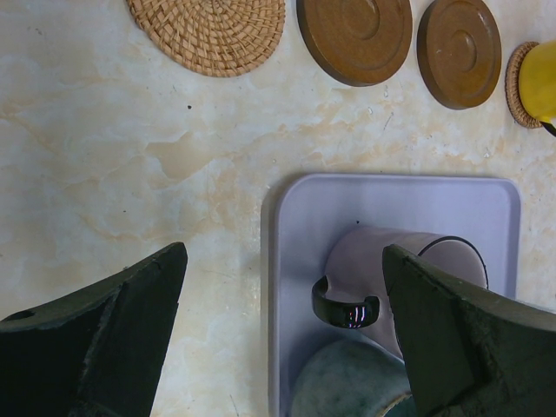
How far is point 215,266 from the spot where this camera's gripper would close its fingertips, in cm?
10.4

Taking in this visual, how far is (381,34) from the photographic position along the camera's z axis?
28.0 cm

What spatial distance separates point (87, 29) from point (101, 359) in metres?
0.192

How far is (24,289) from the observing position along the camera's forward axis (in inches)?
7.47

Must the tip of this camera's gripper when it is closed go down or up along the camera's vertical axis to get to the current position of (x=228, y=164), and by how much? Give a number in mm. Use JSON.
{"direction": "up", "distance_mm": 50}

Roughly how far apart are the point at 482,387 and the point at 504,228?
14.76 inches

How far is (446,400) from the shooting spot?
91mm

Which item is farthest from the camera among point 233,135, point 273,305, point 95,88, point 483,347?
point 273,305

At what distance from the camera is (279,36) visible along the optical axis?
0.797ft

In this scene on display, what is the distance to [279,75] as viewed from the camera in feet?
0.820

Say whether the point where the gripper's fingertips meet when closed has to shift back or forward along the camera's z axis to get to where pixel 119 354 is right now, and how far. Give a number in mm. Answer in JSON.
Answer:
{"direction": "back", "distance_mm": 58}

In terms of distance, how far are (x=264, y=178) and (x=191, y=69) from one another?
8.8cm

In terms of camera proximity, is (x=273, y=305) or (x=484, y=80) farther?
(x=484, y=80)

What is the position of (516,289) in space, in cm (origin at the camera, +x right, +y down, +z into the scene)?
(28.5, 9.8, 40.9)

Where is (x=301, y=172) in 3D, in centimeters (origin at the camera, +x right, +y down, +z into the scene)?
(1.4, -2.9, 26.4)

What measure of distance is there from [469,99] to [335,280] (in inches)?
9.05

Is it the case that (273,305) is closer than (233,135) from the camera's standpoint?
No

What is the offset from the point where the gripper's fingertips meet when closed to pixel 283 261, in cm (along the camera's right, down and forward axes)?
(0.0, 2.0, 11.1)

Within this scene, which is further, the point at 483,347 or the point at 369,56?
the point at 369,56

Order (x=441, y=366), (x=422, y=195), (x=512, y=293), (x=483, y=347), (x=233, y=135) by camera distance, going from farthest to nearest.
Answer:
(x=512, y=293), (x=422, y=195), (x=233, y=135), (x=441, y=366), (x=483, y=347)

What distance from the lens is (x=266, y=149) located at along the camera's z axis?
0.250 m

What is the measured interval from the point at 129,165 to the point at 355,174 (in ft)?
0.546

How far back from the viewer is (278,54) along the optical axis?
9.79 inches

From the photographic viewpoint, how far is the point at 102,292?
0.302ft

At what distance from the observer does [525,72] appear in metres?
0.360

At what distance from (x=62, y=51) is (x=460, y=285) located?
0.227 meters

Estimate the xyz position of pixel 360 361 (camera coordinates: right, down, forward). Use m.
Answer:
(0.054, 0.105, 0.232)
